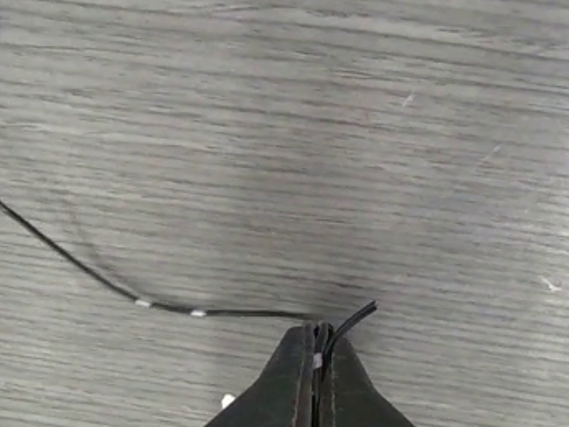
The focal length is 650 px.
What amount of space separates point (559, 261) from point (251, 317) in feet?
0.234

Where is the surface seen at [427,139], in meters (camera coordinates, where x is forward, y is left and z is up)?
(0.138, -0.031, 0.016)

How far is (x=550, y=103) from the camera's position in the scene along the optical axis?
0.438ft

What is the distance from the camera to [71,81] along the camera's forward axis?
0.145 metres

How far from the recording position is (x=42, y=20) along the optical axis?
14.3 cm

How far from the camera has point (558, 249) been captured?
13.9cm

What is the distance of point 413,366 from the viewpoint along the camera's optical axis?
148mm

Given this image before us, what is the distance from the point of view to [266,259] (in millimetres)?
148

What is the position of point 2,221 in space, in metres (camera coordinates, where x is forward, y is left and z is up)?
(0.154, 0.065, -0.002)

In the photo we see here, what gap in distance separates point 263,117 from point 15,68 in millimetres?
55

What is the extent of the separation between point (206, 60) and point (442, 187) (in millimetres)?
57

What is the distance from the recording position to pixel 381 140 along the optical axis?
13.9cm

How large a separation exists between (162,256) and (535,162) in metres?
0.085

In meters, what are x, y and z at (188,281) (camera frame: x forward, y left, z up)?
(0.151, 0.022, -0.016)

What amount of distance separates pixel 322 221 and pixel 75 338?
6.7 centimetres

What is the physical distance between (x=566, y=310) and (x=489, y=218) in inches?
1.12

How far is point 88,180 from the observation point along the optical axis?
14.9 cm

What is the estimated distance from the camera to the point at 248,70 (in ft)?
0.460
